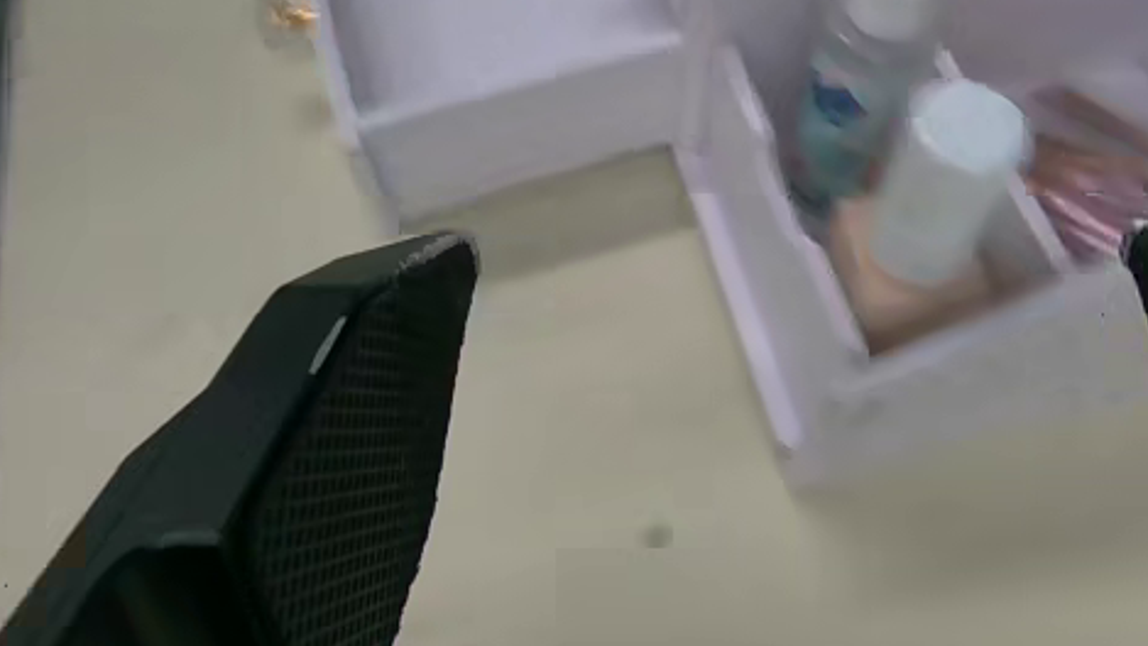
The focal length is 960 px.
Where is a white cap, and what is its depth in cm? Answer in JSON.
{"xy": [965, 145], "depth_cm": 18.6}
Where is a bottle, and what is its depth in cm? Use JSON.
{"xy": [872, 59], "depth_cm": 23.0}
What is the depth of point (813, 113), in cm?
25.8
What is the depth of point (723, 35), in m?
0.266
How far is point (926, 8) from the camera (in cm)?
21.9
